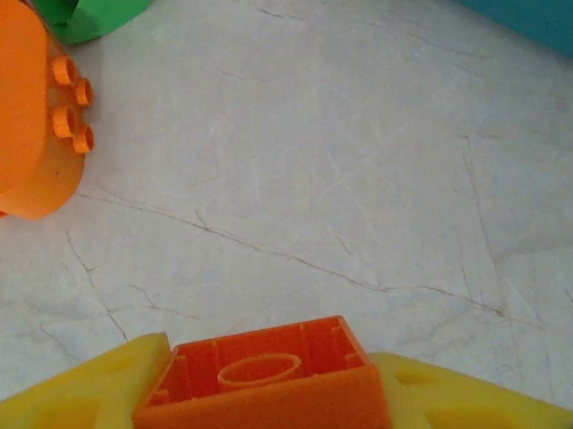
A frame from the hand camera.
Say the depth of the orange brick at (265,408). 62mm
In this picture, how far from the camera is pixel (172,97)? 176mm
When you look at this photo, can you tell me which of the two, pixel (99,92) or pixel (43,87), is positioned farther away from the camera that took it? pixel (99,92)
